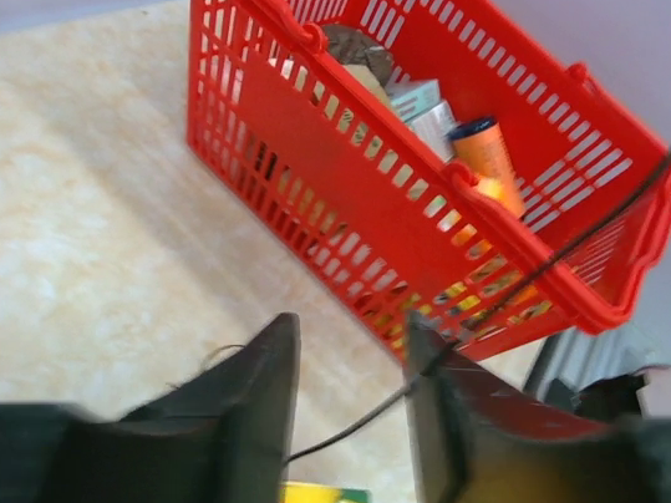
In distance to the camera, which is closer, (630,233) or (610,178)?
(630,233)

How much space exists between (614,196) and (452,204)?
0.304 meters

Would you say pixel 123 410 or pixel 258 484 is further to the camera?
pixel 123 410

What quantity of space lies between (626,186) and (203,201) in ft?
1.542

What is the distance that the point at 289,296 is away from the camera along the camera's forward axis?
51.2cm

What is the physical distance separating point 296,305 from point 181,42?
40.7 cm

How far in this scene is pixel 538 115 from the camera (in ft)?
1.847

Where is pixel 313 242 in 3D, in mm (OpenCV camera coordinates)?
(-23, -9, 504)

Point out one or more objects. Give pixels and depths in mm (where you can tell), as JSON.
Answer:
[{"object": "red basket", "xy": [352, 209], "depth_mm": 428}, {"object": "black cable", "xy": [365, 420]}]

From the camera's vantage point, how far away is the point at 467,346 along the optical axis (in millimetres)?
428

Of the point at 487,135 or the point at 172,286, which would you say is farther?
the point at 487,135

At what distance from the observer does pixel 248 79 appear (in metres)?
0.424

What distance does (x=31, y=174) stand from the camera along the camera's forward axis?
1.541 ft

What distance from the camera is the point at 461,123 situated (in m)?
0.619

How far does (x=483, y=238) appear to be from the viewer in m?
0.345

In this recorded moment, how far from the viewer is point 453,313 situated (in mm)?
426

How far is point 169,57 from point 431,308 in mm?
471

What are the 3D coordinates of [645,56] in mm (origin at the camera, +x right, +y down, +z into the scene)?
(354, -223, 546)
